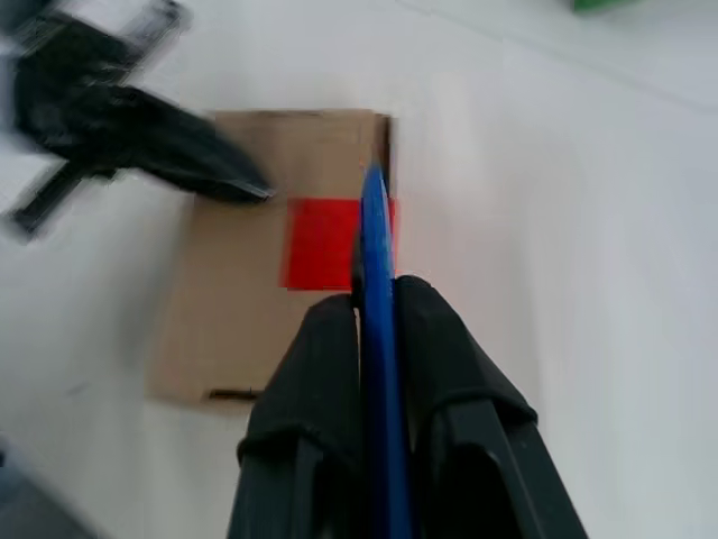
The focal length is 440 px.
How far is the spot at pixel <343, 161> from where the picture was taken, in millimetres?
about 206 millimetres

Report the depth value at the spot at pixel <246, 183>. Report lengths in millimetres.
about 191 millimetres

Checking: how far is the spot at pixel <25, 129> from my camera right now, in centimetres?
about 17 centimetres

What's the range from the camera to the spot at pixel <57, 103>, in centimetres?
about 17 centimetres

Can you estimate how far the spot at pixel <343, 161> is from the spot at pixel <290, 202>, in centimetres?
about 3 centimetres

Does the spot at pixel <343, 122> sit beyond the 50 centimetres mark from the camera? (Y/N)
N

